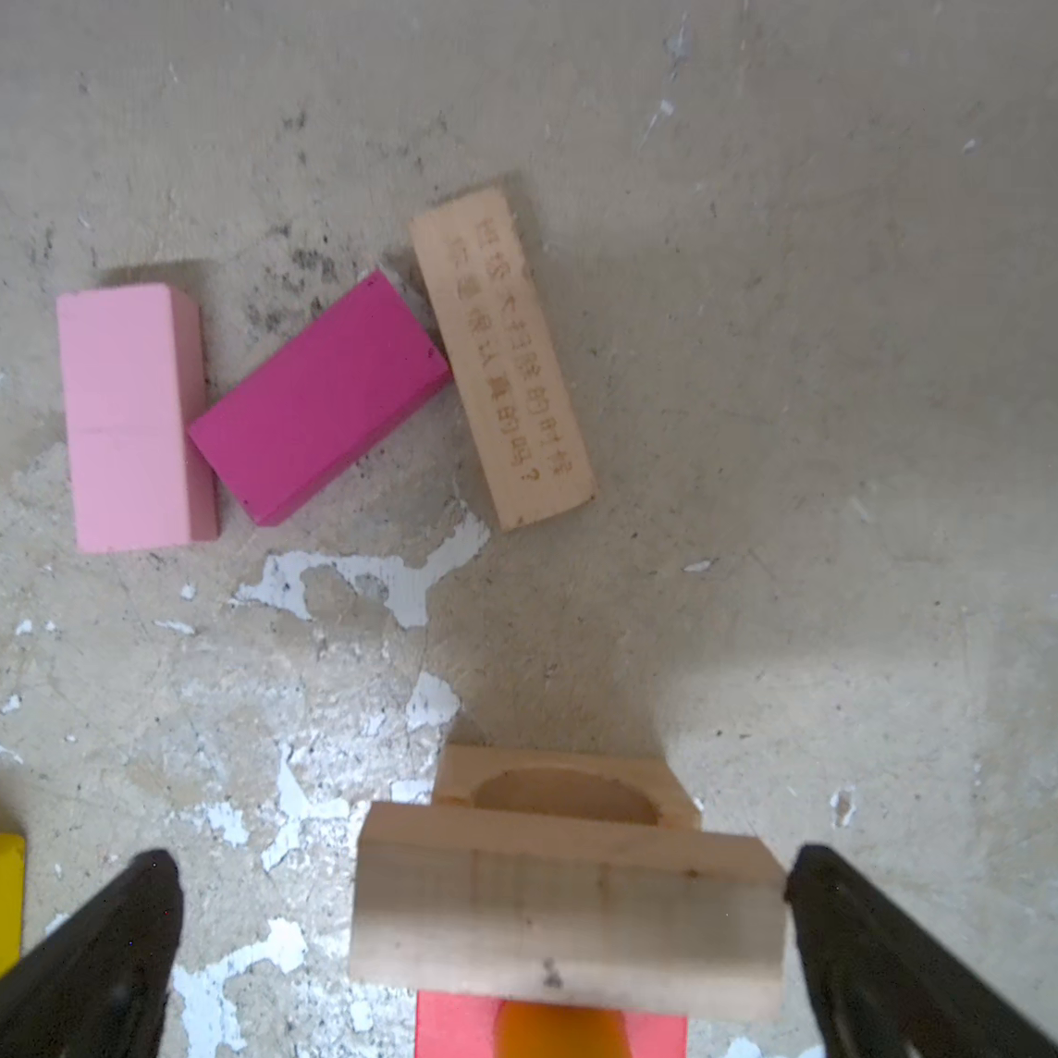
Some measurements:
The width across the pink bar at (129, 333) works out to 3.2cm.
